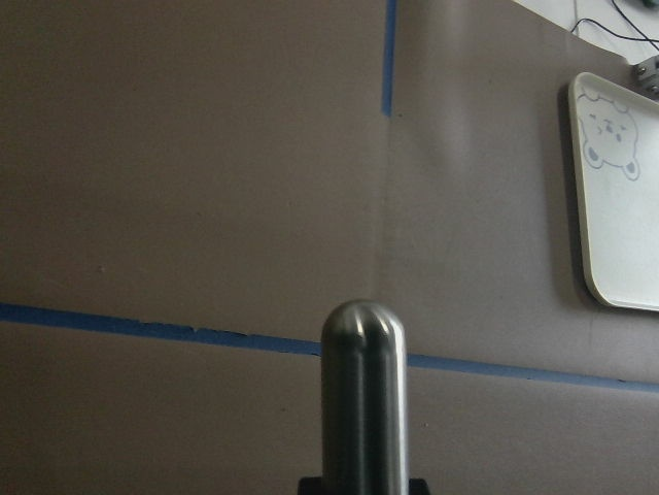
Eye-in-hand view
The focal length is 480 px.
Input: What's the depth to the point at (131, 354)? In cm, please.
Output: 29.1
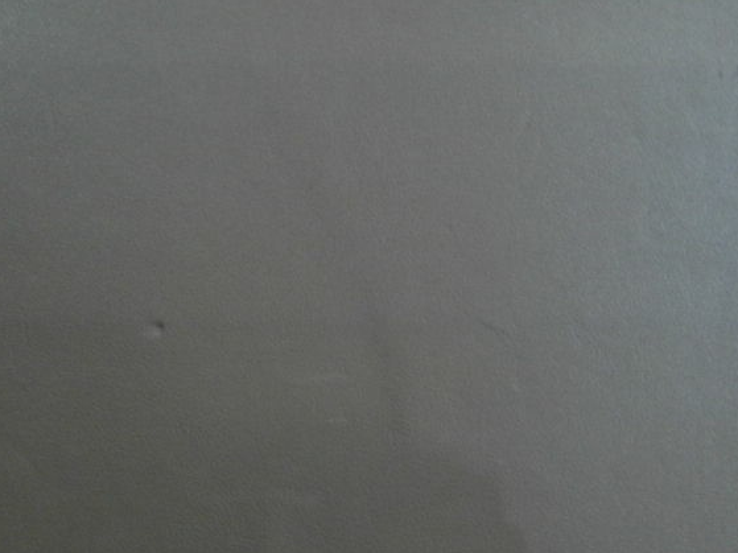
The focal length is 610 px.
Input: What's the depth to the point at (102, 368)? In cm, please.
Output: 16.8
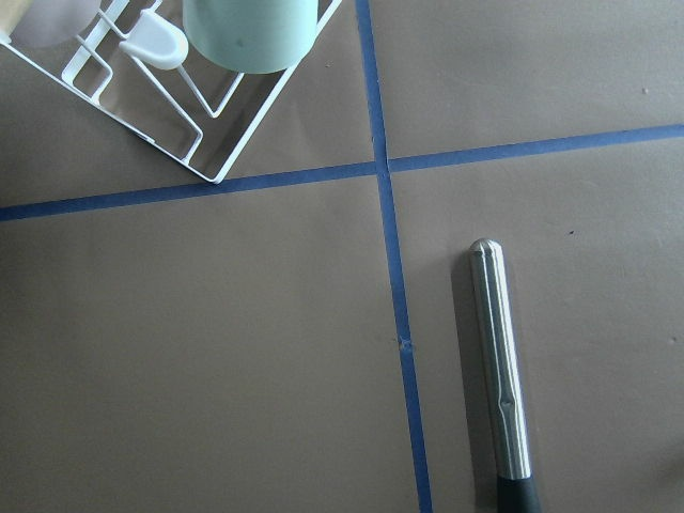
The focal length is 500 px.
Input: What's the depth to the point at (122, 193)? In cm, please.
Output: 36.2
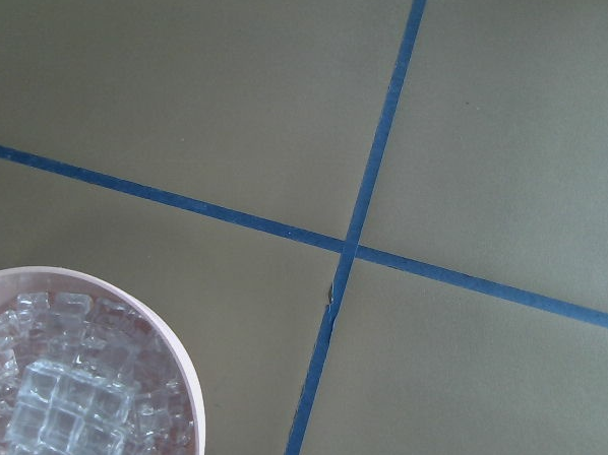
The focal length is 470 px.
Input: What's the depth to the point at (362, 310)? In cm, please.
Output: 35.3
